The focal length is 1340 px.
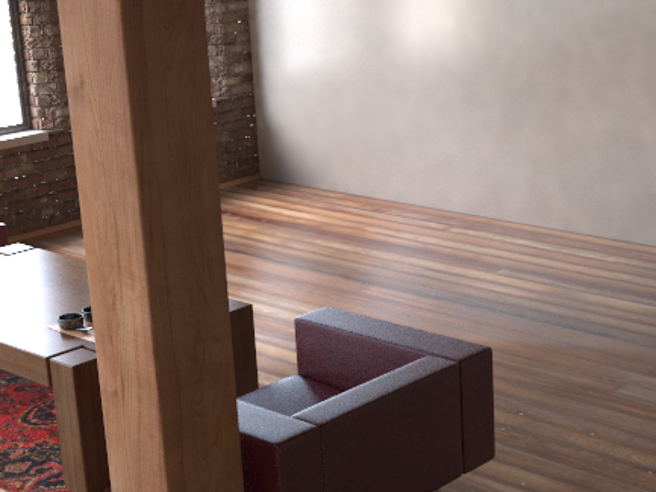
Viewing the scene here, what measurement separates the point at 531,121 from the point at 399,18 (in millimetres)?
1269

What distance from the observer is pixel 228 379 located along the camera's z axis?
13.5 feet

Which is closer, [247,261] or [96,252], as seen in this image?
[96,252]

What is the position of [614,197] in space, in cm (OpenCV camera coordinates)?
(179, -30, 826)

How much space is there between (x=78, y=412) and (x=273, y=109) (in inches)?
216

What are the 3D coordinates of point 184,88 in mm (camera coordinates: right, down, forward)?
(-403, -444, 3830)

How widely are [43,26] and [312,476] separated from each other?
5.58 meters

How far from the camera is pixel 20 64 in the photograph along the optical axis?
360 inches

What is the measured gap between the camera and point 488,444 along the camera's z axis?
194 inches

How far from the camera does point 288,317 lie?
7.24 meters

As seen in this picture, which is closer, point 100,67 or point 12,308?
point 100,67

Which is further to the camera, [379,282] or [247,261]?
[247,261]

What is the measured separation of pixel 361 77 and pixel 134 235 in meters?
5.92

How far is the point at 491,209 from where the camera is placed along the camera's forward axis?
29.5 ft

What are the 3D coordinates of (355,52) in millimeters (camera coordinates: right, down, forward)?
(198, -1381, 9571)

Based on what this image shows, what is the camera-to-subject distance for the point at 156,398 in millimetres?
3945

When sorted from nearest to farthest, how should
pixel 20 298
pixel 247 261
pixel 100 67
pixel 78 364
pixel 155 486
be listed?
1. pixel 100 67
2. pixel 155 486
3. pixel 78 364
4. pixel 20 298
5. pixel 247 261

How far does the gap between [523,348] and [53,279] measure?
2249 mm

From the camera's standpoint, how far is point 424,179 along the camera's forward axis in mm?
9370

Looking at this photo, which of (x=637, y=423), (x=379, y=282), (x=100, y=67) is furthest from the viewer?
(x=379, y=282)

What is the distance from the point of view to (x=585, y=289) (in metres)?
7.38

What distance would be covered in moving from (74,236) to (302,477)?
523 centimetres

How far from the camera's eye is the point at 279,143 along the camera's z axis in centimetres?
1036
